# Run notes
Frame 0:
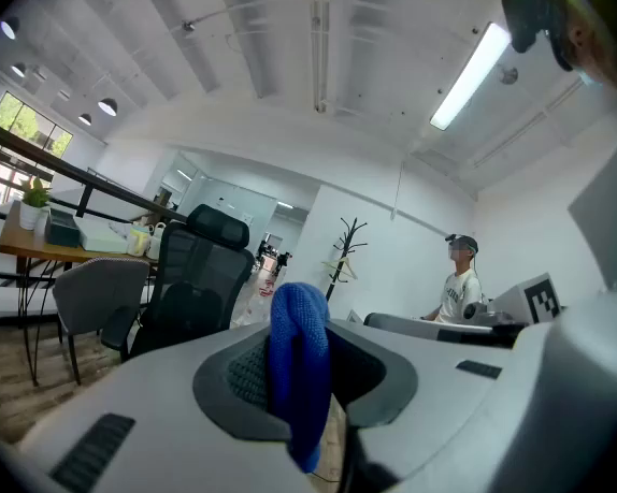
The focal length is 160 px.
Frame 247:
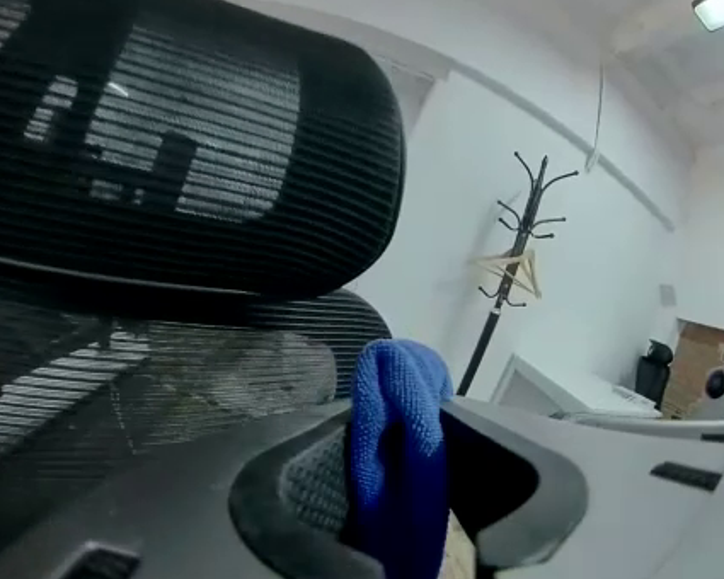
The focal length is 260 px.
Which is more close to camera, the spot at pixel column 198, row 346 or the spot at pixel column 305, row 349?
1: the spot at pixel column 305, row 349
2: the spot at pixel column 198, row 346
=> 2
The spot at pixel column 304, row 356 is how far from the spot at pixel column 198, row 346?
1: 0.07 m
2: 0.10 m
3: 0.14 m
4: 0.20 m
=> 1
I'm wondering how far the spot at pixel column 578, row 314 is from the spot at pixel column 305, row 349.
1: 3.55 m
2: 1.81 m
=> 2
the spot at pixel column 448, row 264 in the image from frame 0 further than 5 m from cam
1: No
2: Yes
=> 1
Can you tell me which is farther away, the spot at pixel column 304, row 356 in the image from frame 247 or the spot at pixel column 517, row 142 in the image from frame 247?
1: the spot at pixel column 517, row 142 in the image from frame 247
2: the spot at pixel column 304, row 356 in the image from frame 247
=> 1
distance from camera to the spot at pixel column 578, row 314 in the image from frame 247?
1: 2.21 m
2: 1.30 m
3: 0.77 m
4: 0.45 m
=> 2
